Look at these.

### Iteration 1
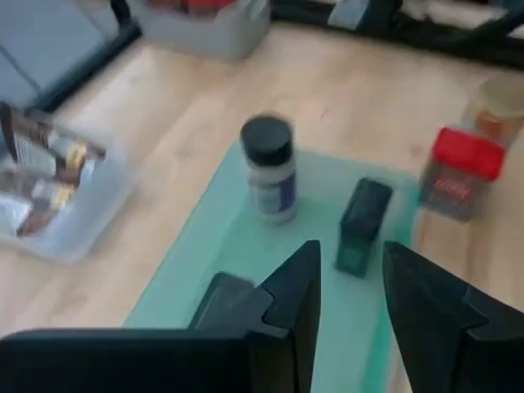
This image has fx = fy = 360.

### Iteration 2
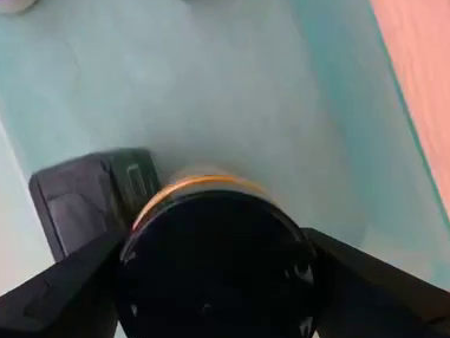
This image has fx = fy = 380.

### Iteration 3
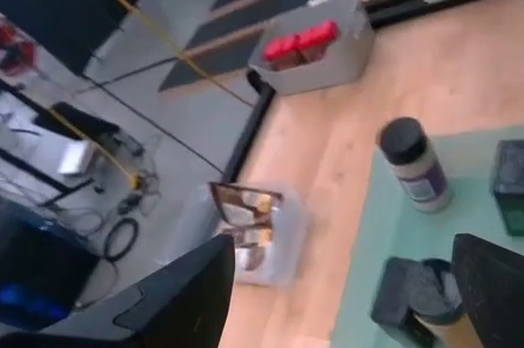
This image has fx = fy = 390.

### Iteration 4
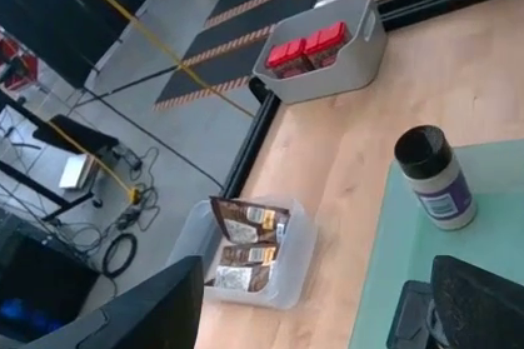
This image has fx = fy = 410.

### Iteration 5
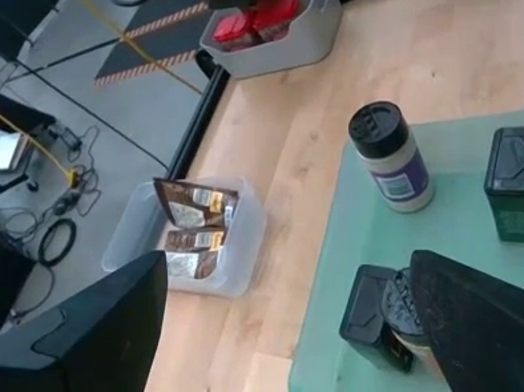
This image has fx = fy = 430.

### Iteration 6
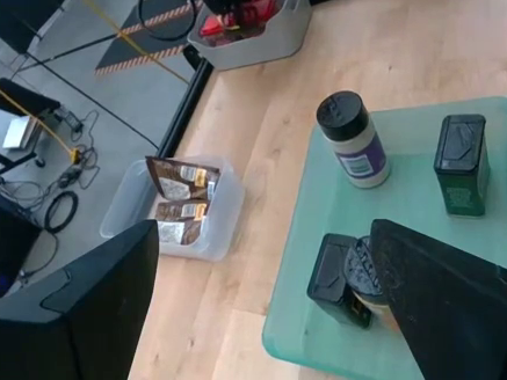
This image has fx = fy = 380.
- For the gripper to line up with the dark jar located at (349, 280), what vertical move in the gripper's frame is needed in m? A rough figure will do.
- Down by 0.11m.
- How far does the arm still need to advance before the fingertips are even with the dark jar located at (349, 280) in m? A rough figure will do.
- 0.14m.
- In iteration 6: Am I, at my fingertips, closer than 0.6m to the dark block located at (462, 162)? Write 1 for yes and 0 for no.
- 1
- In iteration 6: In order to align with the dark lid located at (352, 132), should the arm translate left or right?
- Right.
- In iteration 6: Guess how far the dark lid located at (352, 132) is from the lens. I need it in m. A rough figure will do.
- 0.35m.
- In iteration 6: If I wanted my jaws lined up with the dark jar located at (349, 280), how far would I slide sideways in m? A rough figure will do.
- Right by 0.08m.
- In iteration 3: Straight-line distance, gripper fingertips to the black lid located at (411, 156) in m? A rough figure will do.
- 0.27m.
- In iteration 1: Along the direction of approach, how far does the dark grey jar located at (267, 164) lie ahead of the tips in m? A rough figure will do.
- 0.19m.
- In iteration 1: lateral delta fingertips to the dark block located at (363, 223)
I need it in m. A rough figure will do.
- Right by 0.03m.
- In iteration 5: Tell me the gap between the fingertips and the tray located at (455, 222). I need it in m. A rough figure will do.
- 0.33m.
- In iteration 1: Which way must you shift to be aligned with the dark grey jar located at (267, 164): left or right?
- Left.
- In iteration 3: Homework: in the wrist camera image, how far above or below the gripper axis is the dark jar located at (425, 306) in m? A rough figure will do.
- Down by 0.12m.
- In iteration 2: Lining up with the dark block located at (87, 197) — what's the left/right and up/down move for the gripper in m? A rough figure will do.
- Left by 0.04m, up by 0.01m.
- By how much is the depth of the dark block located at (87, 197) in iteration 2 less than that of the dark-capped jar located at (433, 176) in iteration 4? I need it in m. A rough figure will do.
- 0.22m.
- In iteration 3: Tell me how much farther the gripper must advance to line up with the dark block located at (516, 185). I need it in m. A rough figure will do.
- 0.20m.
